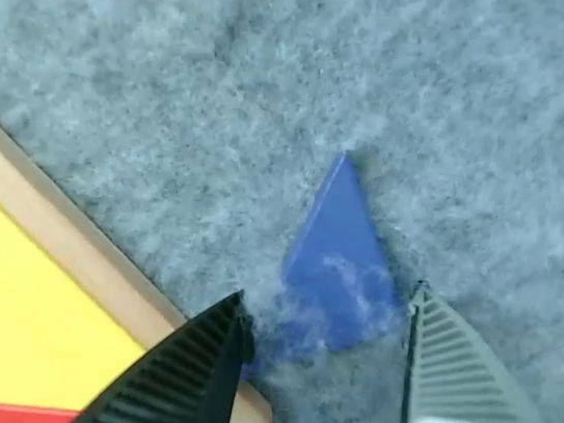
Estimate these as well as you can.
Query: I'd like the distance from the camera to the spot at pixel (x=385, y=288).
Result: about 12.2cm
Query: Give me the range from the camera to the spot at pixel (x=307, y=169).
Result: about 11.6cm
Query: Please tell me the depth of the spot at pixel (x=76, y=242) as seen from the camera.
Result: about 11.3cm
Query: Can you tell how far the spot at pixel (x=524, y=409) is from the camera?
Result: about 7.8cm
